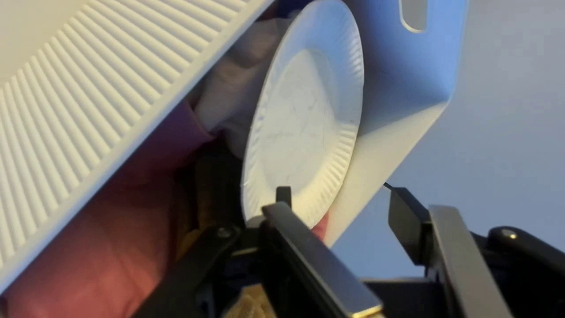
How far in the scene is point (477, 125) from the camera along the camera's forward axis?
47.8 centimetres

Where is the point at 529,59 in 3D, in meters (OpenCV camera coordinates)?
(0.342, -0.141, 0.451)

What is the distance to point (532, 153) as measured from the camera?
467 millimetres

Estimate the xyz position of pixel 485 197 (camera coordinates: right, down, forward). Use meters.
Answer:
(0.303, 0.055, 0.488)

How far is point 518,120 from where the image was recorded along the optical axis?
0.465 m

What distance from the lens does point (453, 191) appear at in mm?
499

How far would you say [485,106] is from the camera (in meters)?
0.472

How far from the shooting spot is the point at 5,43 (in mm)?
202

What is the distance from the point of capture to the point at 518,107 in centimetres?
46.3

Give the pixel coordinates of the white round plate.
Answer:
(304, 115)

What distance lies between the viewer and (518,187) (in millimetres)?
477
